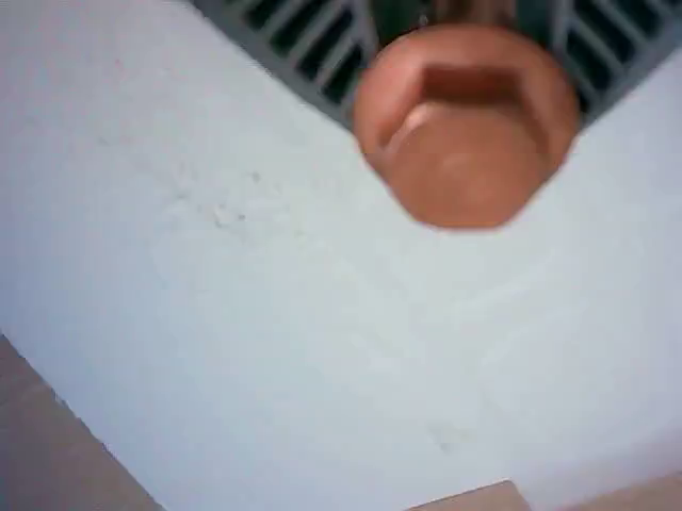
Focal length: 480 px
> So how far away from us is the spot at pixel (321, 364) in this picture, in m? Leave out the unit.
0.273
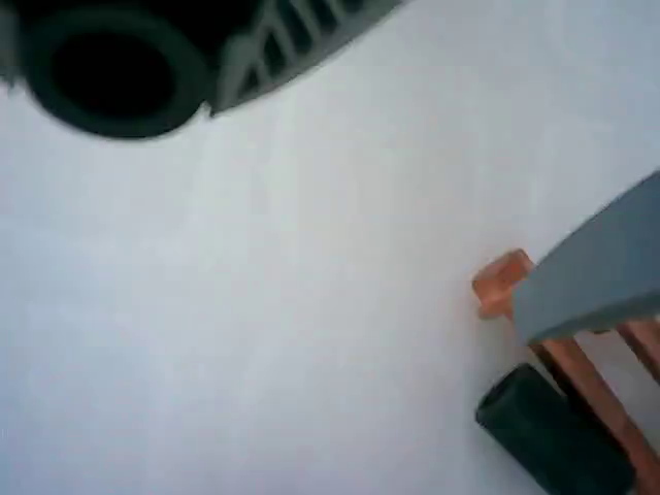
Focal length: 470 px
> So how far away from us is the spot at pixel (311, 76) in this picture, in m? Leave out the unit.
0.234
